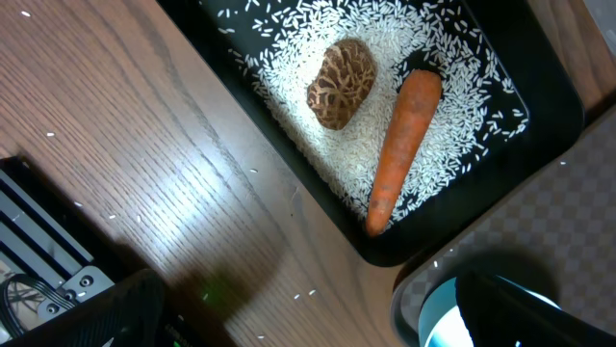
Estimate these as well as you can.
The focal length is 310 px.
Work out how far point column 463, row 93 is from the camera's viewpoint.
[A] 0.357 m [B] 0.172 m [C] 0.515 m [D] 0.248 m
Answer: D
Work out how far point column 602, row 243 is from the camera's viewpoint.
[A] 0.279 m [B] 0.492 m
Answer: A
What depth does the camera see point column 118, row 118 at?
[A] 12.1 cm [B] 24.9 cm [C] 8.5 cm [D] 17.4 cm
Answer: B
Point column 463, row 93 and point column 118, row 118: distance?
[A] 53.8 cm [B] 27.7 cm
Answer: B
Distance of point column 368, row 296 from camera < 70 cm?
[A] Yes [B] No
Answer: A
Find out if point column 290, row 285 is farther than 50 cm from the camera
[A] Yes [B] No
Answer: B
